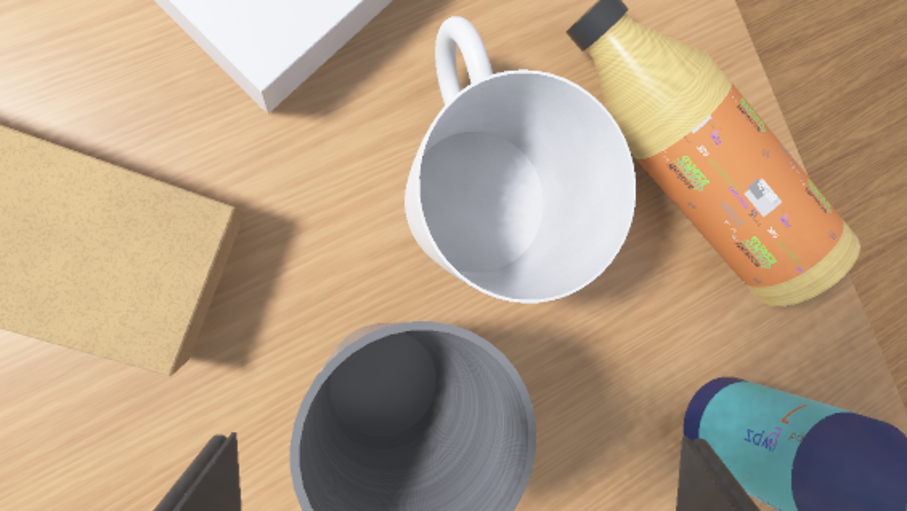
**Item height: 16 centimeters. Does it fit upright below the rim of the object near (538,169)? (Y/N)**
N.

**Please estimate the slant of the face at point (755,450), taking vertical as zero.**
Around 0°.

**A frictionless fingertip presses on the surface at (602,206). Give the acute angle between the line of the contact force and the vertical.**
Around 85°.

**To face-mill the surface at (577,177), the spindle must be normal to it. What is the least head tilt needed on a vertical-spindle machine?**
Around 84°.

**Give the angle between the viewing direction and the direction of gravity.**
Around 13°.

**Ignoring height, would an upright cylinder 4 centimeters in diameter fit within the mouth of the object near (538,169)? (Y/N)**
Y.

